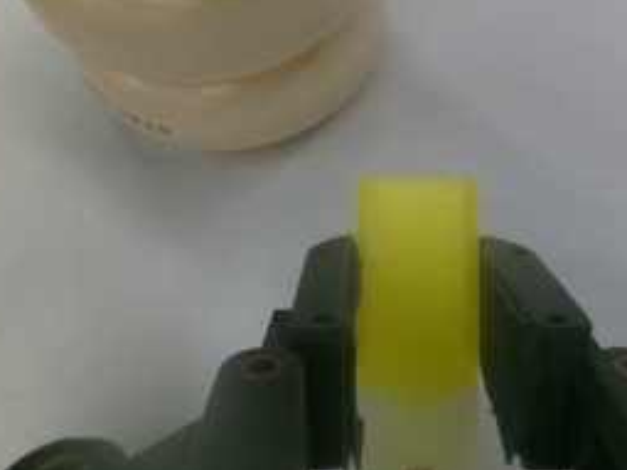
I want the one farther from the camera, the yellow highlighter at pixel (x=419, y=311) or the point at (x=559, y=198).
the point at (x=559, y=198)
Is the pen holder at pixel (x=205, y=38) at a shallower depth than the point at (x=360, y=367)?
no
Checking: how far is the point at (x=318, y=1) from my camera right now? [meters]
about 0.135 meters
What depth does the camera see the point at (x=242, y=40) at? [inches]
about 5.3 inches
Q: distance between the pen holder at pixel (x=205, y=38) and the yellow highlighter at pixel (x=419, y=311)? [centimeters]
about 8.5 centimeters
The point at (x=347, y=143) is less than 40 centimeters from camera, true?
yes
